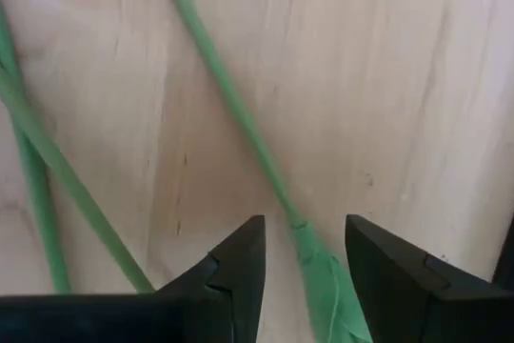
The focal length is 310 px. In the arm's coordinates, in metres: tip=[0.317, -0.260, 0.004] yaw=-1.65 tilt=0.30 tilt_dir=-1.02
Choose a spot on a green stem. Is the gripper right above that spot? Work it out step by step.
Green stem: pixel (24, 113)
Going straight down, the gripper lands at: (294, 214)
Gap right in the image ≈ -0.086 m
Gap up in the image ≈ 0.039 m
Image right, in the arm's axes = (cos(yaw), sin(yaw)) = (cos(-1.65), sin(-1.65)) = (-0.079, -0.997)
Image up, in the arm's axes = (-sin(yaw), cos(yaw)) = (0.997, -0.079)
Move = gap right * image right + gap up * image up = -0.086 * (-0.079, -0.997) + 0.039 * (0.997, -0.079) = (0.046, 0.083) m
Target = tip + move = (0.317, -0.260) + (0.046, 0.083) = (0.363, -0.177) m
Distance to move = sqrt(0.046^2 + 0.083^2) = 0.095 m
Lined up (within 0.02 m)? 0.095 >= 0.02, so no
